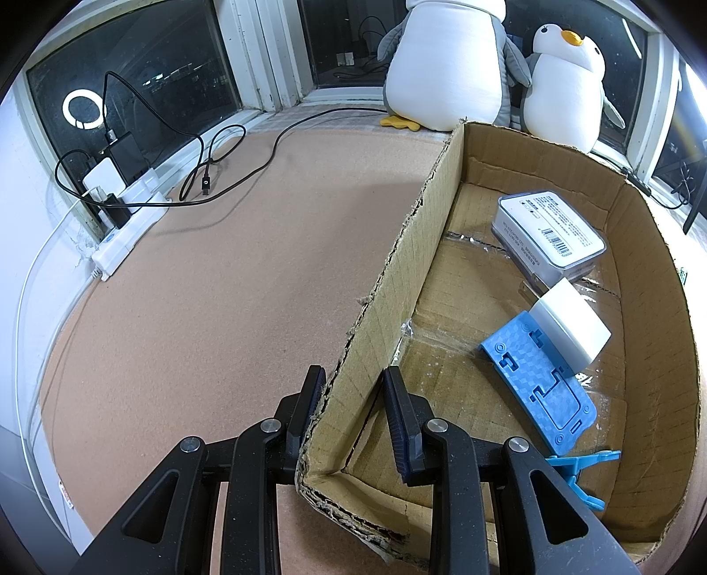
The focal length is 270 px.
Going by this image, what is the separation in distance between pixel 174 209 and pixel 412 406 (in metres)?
0.343

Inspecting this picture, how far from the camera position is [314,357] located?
0.150 m

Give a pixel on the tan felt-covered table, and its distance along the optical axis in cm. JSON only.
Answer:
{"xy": [221, 266], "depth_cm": 20.0}

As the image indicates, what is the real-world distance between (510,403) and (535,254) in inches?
3.51

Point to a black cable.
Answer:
(256, 171)

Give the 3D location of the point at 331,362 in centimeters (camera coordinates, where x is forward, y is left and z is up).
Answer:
(14.7, 1.3, -3.4)

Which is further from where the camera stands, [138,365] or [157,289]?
[157,289]

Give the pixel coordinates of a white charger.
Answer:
(104,177)

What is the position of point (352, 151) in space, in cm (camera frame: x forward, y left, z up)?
(28.2, 0.2, 17.5)

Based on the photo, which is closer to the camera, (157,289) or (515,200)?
(515,200)

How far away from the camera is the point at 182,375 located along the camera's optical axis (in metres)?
0.151

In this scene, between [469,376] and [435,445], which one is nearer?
[435,445]

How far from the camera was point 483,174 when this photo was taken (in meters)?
0.206

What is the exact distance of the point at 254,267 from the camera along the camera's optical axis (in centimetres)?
19.4

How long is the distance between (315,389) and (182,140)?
1.607 ft

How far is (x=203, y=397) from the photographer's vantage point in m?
0.141

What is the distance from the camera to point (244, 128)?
37.5 centimetres

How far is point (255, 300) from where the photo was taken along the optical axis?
0.580ft

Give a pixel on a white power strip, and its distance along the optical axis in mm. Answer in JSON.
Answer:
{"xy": [128, 230], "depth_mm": 233}

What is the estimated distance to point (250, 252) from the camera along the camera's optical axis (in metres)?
0.204

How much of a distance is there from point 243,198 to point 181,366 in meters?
0.181
